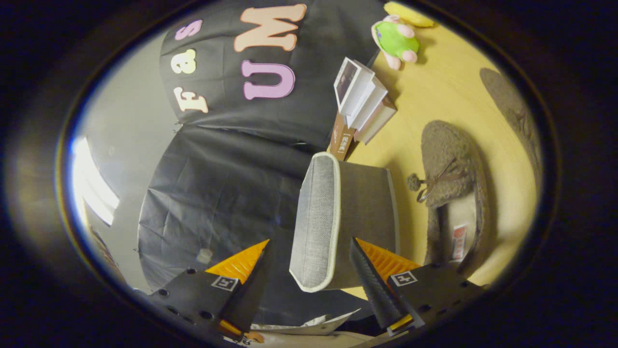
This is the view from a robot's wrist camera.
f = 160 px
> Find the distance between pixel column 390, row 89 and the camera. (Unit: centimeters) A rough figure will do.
Approximately 33 cm.
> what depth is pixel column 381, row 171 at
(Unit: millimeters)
Looks like 313 mm.
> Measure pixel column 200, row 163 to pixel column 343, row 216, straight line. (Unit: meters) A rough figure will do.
Close to 1.14 m.
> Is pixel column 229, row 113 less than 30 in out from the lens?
nope
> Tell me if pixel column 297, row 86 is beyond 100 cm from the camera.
nope
